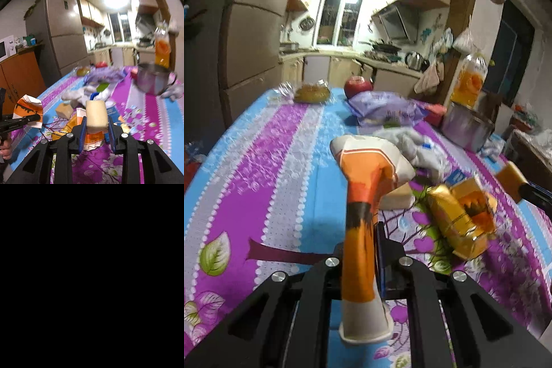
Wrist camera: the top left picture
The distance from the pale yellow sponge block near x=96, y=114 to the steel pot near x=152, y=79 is 0.234 m.
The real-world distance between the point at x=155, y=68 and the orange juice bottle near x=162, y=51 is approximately 0.117 m.
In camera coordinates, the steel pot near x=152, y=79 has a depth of 0.234 m.
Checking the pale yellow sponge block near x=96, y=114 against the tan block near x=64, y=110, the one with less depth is the pale yellow sponge block.
